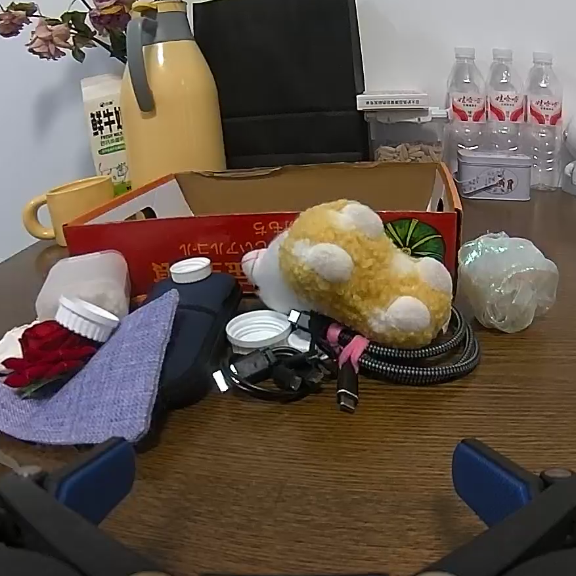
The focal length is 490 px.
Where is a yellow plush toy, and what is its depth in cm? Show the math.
Position in the image: (360, 266)
Edge pixels: (293, 221), (437, 335)
Size in the image = √((437 − 293)² + (335 − 221)²) = 184 px
Real size ≈ 9.8 cm
Distance from the camera = focal length × real size / size in the image = 490 × 9.8 / 184 = 26.1 cm
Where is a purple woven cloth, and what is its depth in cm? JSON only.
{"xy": [98, 378], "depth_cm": 24.8}
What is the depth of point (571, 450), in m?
0.199
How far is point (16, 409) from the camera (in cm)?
25.5
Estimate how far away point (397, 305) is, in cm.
25.1
